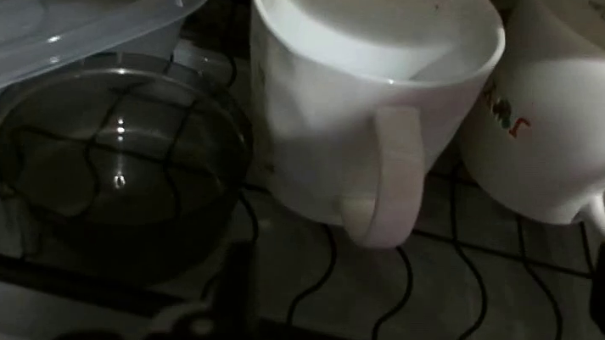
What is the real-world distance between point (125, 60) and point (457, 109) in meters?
0.153

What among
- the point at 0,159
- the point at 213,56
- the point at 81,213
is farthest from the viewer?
the point at 213,56

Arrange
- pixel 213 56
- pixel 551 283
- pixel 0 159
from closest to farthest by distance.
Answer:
1. pixel 0 159
2. pixel 551 283
3. pixel 213 56

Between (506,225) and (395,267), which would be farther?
(506,225)

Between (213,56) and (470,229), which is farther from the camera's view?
(213,56)

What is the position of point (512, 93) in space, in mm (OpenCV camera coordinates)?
(101, -37, 301)

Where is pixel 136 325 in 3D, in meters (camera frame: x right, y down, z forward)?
(-0.067, 0.063, 0.250)

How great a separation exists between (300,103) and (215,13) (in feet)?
0.660

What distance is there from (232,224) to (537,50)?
15.9cm

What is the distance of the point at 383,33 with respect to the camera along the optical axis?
305 mm

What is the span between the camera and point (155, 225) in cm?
23.0

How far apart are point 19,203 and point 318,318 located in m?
0.126

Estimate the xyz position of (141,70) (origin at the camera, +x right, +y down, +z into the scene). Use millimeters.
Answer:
(-76, -47, 295)

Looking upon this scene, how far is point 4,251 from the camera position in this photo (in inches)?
10.38

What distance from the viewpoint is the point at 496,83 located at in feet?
1.031

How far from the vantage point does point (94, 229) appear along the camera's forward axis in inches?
8.89

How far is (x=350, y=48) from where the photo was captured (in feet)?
1.000

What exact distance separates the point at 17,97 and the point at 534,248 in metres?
0.258

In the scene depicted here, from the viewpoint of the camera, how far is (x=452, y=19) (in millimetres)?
286

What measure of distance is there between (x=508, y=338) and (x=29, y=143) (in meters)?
0.233

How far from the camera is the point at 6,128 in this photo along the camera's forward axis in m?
0.262

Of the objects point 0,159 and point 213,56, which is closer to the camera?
point 0,159

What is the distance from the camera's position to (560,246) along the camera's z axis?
0.327m
